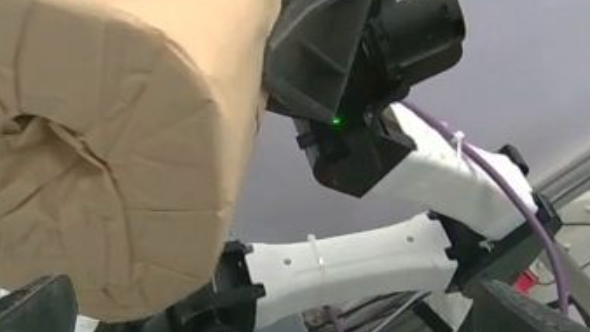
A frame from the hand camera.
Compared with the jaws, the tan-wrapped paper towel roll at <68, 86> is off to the left.
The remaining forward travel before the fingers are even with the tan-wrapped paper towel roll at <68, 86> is 2 inches.
